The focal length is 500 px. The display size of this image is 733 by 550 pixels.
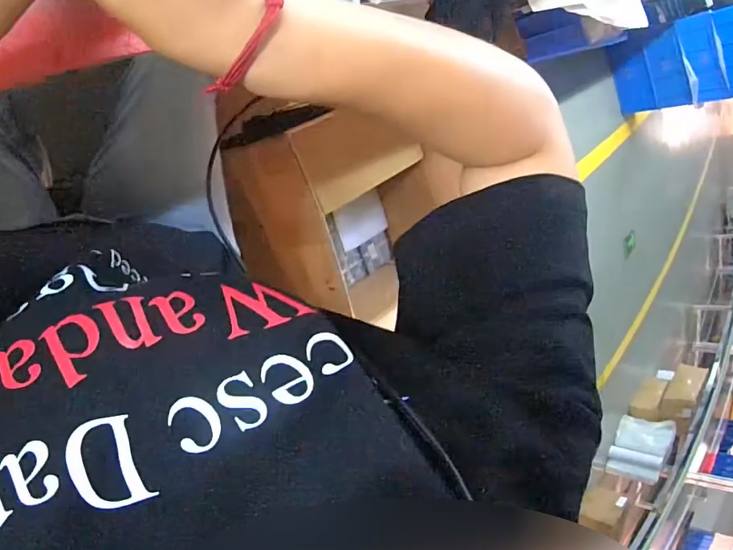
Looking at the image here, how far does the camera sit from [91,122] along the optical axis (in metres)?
0.523

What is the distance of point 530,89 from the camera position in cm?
28.2

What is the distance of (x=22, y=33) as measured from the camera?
17.9cm

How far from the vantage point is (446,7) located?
39.5 centimetres

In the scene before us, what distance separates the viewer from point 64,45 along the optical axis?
0.651 feet

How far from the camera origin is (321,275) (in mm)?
943

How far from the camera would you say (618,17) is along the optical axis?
0.695 metres

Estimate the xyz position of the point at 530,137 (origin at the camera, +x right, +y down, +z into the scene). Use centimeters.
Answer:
(10.5, -7.9, 28.6)

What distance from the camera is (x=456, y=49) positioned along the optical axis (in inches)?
9.80

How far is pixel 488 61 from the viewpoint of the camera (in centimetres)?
26.2

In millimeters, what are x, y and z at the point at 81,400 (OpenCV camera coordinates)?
(-113, 56, 175)
